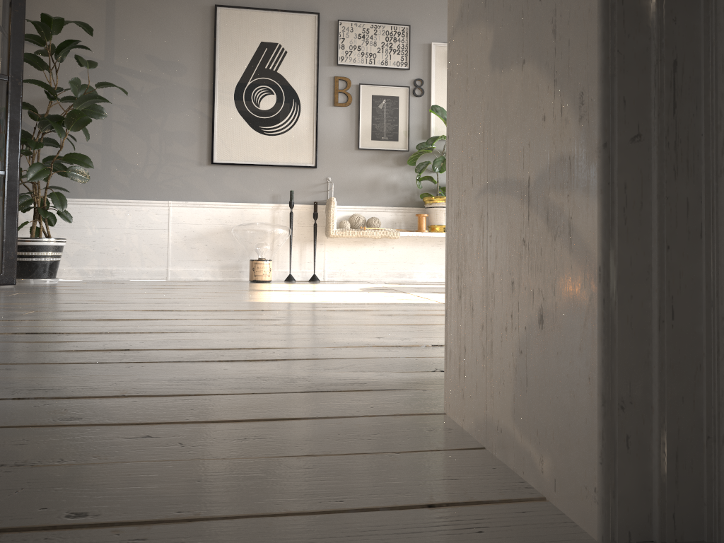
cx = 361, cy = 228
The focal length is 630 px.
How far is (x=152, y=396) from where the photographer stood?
0.99 meters

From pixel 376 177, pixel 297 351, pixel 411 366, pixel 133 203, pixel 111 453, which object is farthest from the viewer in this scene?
pixel 376 177

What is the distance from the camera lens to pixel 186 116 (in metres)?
4.78

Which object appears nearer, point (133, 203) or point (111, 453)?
point (111, 453)

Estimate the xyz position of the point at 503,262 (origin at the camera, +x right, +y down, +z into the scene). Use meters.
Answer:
(0.16, 0.04, 0.71)

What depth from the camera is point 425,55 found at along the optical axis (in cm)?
512

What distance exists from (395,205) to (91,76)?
2.51 metres

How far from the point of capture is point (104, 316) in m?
2.11

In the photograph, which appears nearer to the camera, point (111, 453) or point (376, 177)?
point (111, 453)

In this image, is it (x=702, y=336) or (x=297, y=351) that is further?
(x=297, y=351)

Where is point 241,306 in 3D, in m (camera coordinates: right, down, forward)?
(-0.49, 0.32, 2.55)

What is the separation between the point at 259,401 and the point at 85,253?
4.12 metres

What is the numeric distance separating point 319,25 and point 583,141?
4.73m

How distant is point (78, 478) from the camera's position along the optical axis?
626mm

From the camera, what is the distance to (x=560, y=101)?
1.91ft

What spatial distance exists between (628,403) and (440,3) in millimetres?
5076

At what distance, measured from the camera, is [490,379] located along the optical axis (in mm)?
737

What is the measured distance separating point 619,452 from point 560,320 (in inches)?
4.7

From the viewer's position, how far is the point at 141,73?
15.5 feet

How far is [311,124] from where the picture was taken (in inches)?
194

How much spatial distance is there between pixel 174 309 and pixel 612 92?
2132 mm

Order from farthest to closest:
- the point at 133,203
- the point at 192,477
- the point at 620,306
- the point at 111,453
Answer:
the point at 133,203
the point at 111,453
the point at 192,477
the point at 620,306

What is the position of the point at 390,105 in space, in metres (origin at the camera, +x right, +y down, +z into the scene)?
(0.23, -0.99, 5.03)
